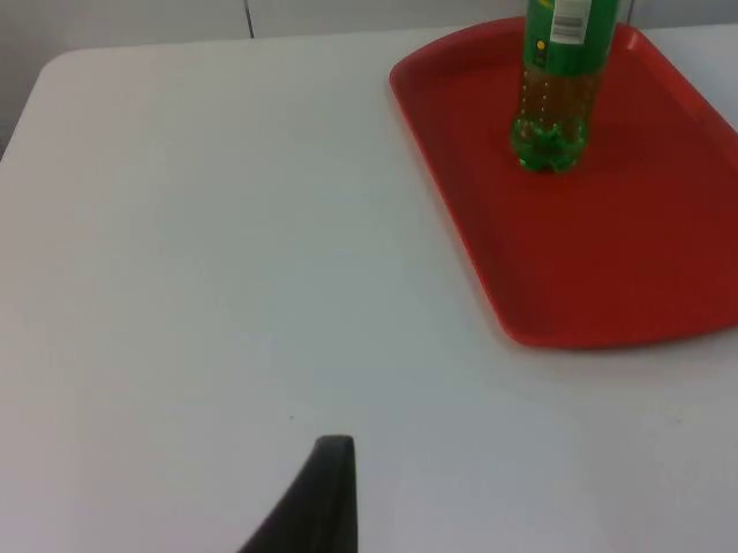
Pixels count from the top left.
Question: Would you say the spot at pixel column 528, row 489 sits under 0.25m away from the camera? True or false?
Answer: false

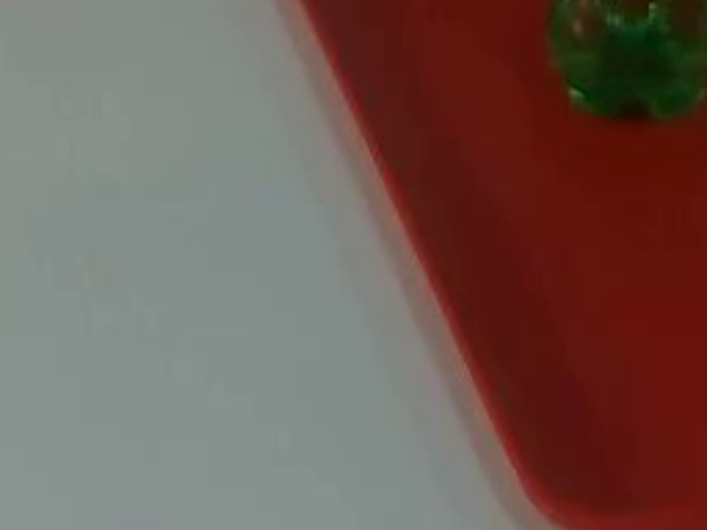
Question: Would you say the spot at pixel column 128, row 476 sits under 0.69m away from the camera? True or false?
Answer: true

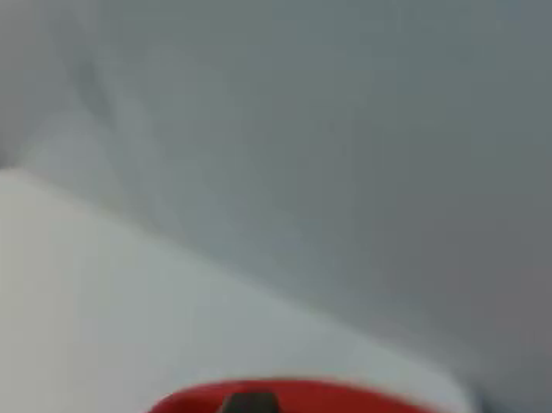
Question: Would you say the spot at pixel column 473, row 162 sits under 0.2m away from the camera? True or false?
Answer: false

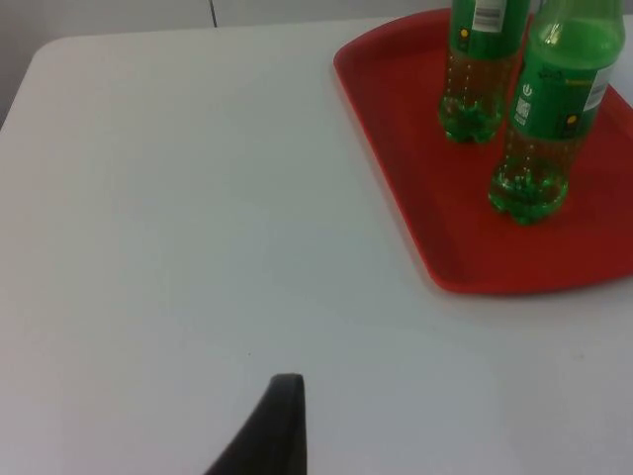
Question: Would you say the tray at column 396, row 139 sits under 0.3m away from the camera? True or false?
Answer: false

